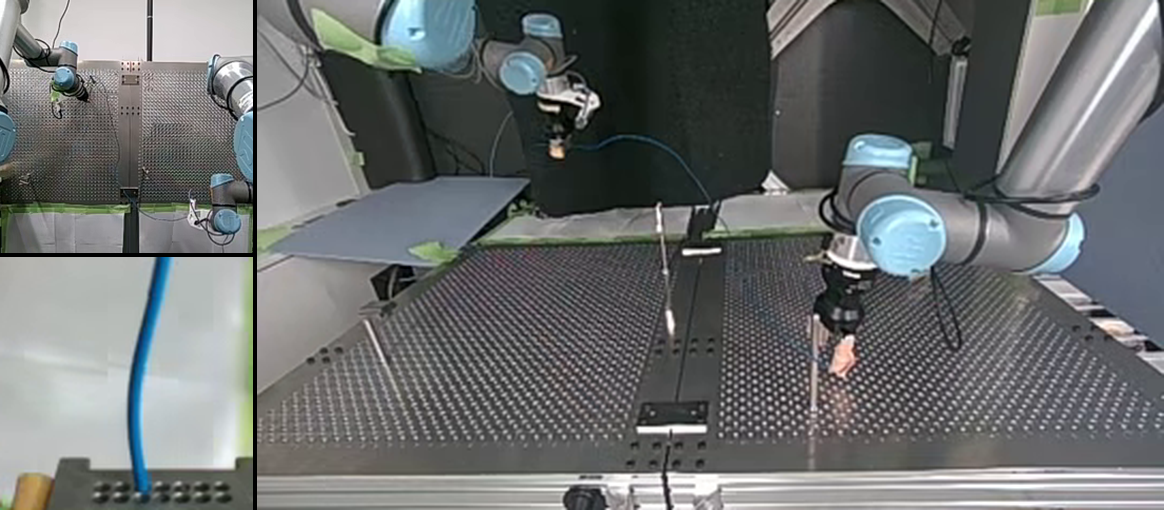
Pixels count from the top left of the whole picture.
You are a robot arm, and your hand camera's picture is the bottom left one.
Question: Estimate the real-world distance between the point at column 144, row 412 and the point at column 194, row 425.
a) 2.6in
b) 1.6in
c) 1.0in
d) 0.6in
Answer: b

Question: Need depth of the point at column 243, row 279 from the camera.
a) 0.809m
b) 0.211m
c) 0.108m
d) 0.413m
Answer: d

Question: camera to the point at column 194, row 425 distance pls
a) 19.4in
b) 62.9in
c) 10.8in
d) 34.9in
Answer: a

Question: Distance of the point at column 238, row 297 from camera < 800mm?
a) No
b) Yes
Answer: b

